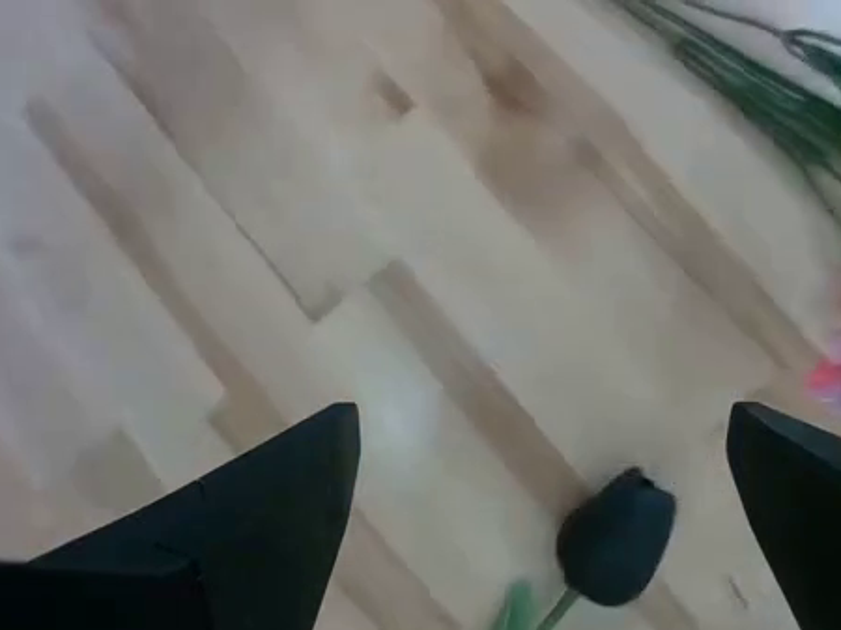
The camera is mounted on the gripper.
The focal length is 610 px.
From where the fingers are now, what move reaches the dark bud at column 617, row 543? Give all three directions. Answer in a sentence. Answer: That's 1.1 inches right, 3.2 inches down and 2.7 inches forward.
